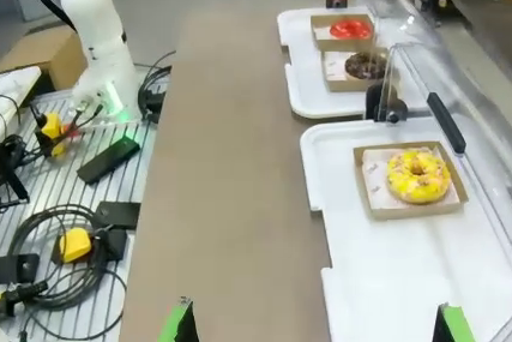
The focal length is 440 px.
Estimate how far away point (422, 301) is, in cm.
49.9
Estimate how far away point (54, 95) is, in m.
1.17
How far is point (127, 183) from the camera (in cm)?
89.5
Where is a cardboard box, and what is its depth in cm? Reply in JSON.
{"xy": [53, 49], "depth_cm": 235.6}
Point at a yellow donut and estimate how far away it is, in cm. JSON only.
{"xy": [417, 174], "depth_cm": 62.7}
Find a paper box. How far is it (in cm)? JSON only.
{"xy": [383, 204], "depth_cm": 61.0}
